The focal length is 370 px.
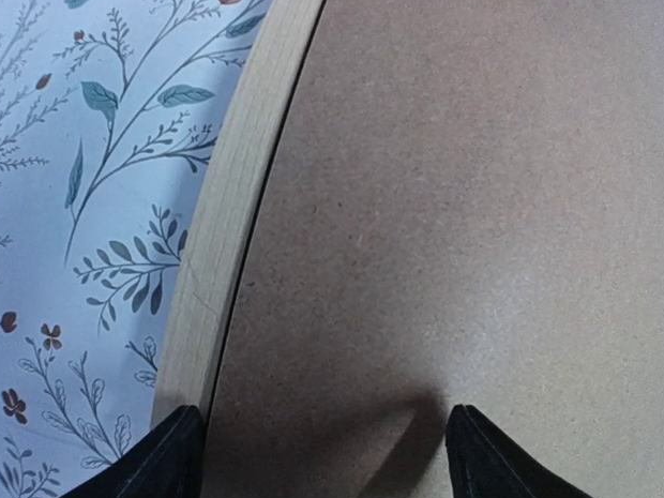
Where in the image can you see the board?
(468, 205)

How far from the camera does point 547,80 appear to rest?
12.1cm

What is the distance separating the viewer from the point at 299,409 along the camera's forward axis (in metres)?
0.102

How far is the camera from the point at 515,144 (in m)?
0.116

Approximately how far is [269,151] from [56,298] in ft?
0.342

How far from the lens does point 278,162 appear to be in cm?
10.9

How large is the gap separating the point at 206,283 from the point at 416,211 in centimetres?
6.6

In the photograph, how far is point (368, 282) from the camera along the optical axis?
0.352 ft

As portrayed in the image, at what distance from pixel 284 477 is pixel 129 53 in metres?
0.177

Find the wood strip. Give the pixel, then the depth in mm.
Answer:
[238,205], 105 mm

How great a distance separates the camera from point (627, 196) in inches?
4.70

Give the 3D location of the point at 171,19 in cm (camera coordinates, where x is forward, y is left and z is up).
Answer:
(12.9, 7.1, 10.2)

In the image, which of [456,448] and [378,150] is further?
[378,150]

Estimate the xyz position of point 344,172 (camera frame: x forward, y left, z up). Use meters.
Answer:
(0.110, -0.004, 0.023)

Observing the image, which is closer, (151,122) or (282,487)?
(282,487)

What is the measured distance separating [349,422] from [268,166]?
82mm

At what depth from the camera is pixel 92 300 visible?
119 mm

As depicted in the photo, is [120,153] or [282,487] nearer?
[282,487]

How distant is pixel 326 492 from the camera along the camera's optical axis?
0.102 meters
